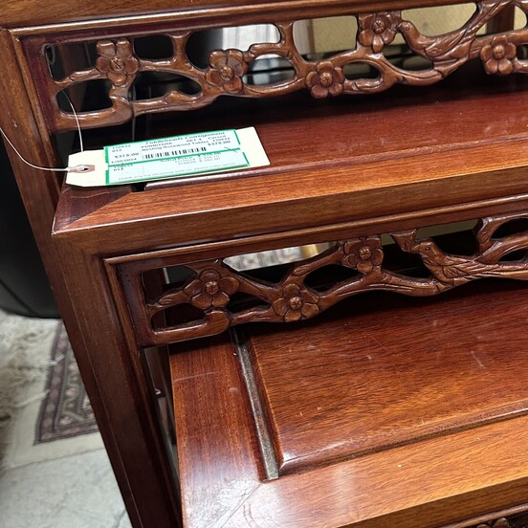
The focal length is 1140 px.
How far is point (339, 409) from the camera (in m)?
0.637
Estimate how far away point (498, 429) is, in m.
0.610
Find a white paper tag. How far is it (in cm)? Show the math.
Position in the image: (168, 157)
Edge pixels: (67, 174), (262, 145)
Span in pixels = √((262 - 67)² + (174 - 145)²) = 197 px
Physical span ≈ 12.0 cm
Depth = focal length · physical span / span in pixels = 1140 · 12.0 / 197 = 69.4 cm
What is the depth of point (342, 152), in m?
0.706
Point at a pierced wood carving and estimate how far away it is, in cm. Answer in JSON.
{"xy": [364, 49], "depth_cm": 71.5}
